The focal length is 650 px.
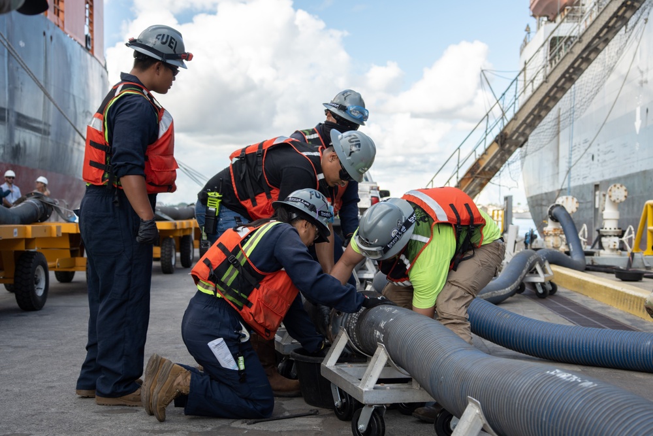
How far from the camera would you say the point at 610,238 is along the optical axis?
13.0 meters

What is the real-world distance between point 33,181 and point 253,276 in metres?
14.8

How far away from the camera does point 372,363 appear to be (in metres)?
3.17

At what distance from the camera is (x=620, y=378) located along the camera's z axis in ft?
14.4

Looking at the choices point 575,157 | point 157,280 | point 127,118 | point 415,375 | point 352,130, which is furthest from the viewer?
point 575,157

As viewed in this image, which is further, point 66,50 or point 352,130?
point 66,50

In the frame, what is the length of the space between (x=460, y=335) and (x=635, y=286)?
17.4 ft

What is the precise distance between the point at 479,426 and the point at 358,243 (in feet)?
4.59

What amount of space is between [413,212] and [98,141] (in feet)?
5.95

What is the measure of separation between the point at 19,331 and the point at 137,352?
2.82 metres

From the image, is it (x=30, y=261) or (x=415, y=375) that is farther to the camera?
(x=30, y=261)

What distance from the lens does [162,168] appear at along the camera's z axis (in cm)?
382

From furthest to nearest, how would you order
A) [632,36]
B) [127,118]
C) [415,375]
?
[632,36] > [127,118] > [415,375]

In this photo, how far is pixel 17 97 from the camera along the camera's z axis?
15016 millimetres

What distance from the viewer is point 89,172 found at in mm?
3652

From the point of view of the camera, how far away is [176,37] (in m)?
3.81

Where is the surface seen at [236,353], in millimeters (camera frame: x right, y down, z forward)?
(-474, 717, 3443)

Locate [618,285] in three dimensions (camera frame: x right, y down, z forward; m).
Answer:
(3.52, 0.81, 7.88)

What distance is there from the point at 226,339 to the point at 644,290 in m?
5.70

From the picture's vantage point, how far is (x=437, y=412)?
11.3ft

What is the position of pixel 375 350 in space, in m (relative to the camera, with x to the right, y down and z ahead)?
(0.26, 0.71, 3.49)

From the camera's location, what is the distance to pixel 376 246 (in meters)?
3.52

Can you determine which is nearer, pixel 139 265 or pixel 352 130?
pixel 139 265
